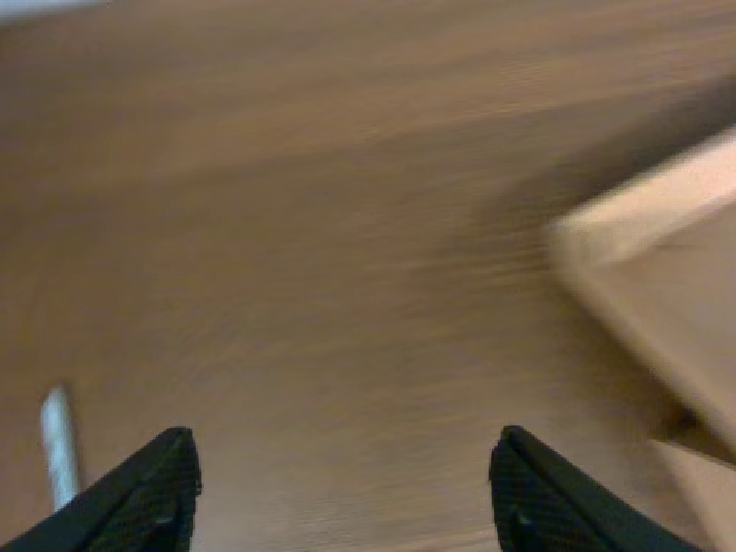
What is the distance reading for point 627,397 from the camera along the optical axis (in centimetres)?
28.7

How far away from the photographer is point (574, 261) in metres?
0.293

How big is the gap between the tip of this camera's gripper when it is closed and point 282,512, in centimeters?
23.3

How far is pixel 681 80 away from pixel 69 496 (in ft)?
1.512

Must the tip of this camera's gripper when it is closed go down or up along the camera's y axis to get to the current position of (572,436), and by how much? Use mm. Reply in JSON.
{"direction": "down", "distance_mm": 58}

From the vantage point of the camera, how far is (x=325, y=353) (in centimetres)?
30.7

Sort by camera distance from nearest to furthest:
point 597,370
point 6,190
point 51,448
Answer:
1. point 597,370
2. point 51,448
3. point 6,190

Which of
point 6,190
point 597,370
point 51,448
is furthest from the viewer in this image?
point 6,190

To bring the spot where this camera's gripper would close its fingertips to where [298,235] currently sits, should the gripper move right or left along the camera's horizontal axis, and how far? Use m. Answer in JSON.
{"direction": "left", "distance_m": 0.041}

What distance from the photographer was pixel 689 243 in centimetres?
27.9

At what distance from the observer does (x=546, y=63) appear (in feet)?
1.050

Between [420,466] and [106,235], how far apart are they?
0.835ft

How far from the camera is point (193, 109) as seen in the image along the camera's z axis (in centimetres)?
33.9

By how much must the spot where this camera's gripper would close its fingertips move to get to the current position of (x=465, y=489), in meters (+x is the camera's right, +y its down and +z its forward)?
(0.060, 0.090, 0.194)

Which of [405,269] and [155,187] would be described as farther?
[155,187]

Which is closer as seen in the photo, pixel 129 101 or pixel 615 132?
pixel 615 132

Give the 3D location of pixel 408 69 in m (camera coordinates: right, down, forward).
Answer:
(0.027, -0.136, 0.328)

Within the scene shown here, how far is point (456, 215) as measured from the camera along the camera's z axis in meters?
0.312

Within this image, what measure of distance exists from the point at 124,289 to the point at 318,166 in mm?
152

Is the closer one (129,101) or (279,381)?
(279,381)

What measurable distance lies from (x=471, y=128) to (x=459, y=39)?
0.063m

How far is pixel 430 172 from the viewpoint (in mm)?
317

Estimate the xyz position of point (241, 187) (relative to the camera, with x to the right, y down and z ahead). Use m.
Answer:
(-0.084, -0.058, 0.328)

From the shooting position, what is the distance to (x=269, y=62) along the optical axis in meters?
0.339

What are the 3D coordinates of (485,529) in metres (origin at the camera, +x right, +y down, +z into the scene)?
(0.067, 0.145, 0.285)

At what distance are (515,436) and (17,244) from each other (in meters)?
0.373

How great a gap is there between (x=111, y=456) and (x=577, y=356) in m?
0.294
